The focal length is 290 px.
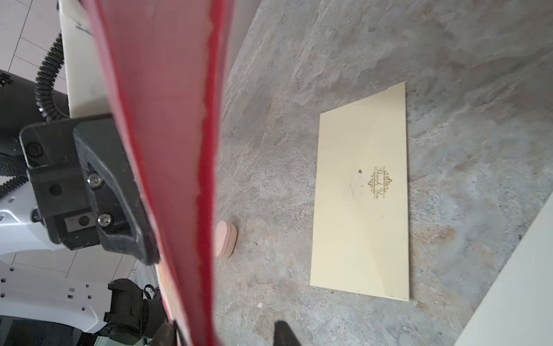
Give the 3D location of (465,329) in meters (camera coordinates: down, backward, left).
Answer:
(0.113, -0.257, -0.142)

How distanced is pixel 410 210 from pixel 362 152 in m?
0.08

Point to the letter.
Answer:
[160,77]

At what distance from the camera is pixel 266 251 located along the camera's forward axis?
428 millimetres

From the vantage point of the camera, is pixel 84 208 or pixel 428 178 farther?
pixel 428 178

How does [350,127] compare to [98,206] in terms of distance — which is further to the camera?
[350,127]

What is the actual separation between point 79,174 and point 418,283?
11.43 inches

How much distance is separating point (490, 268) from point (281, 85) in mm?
384

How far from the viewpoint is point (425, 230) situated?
299 mm

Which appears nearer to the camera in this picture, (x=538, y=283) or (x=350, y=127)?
(x=538, y=283)

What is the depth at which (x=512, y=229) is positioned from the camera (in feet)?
0.85

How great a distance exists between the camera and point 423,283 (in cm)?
28.6

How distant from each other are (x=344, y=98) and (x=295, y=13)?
0.26 metres

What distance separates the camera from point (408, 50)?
37.5 cm

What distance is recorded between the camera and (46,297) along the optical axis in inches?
13.92

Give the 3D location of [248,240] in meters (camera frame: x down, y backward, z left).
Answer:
(0.103, -0.464, 0.049)

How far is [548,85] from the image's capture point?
0.28 metres

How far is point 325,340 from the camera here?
12.90 inches
